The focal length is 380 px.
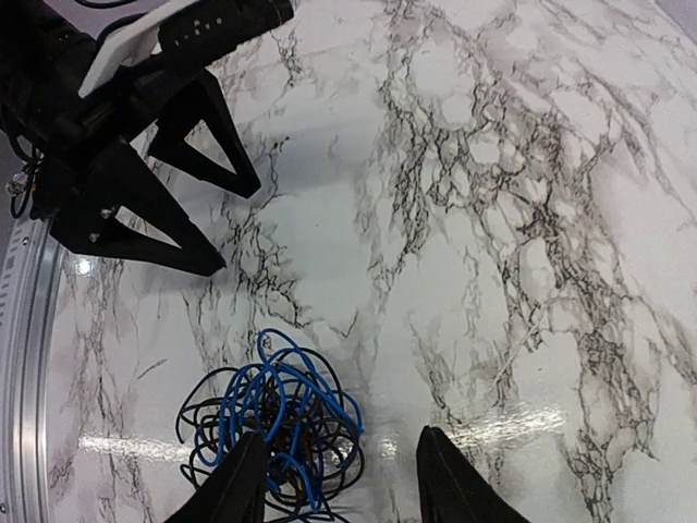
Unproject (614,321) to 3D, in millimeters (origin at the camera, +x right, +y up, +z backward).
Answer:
(161, -37, -177)

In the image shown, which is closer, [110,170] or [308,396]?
[110,170]

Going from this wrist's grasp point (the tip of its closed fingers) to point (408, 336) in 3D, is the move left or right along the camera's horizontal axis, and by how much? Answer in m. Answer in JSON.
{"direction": "right", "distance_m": 0.037}

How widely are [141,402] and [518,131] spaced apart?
324 mm

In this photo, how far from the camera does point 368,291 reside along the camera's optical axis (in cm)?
21.6

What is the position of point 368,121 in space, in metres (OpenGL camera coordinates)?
(0.022, 0.102, -0.268)

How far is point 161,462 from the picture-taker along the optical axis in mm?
196

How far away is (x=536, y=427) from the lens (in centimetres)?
16.6

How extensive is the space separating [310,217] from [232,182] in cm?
5.6

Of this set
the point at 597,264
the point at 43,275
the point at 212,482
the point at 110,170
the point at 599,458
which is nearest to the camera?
the point at 212,482

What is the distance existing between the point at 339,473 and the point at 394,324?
0.286ft

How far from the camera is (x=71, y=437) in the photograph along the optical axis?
0.21 metres

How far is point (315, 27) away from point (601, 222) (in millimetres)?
321

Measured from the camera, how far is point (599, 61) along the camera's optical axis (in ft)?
0.84

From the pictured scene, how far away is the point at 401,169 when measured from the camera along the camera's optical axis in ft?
0.81

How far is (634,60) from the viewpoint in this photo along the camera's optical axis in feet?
0.82

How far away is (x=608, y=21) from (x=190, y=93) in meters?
0.42

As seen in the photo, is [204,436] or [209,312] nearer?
[204,436]

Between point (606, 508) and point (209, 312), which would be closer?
point (606, 508)

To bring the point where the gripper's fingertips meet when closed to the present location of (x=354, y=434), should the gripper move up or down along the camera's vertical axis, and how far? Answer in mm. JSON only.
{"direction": "down", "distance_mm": 36}

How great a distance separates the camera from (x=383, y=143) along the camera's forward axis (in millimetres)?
257

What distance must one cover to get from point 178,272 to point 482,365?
206 mm

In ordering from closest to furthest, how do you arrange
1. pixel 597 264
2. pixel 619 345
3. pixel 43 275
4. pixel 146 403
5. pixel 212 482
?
pixel 212 482 < pixel 619 345 < pixel 597 264 < pixel 146 403 < pixel 43 275

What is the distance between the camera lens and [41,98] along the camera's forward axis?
0.422 ft

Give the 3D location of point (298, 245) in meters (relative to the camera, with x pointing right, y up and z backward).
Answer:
(-0.026, 0.008, -0.237)

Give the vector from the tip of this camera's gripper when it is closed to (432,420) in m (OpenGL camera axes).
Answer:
(0.048, -0.033, -0.087)

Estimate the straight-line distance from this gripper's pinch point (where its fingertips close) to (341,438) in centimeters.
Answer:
10.1
